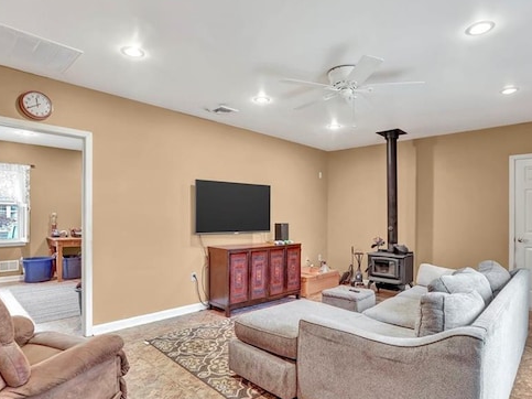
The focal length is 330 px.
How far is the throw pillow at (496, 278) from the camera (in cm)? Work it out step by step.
Edges: (483, 261), (502, 288)
Actual span ≈ 28.7 cm
Apparent span = √((502 - 483)² + (288 - 261)²) = 33 px
Distance = focal length × actual span / apparent span = 330 × 28.7 / 33 = 287.0 cm
